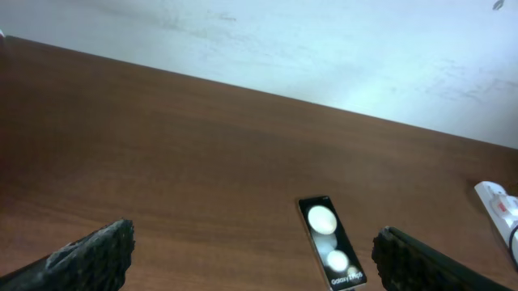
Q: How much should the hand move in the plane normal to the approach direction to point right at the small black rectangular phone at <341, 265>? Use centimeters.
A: right: 13.8 cm, down: 30.3 cm
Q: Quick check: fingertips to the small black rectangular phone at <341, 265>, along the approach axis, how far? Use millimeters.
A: 236 mm
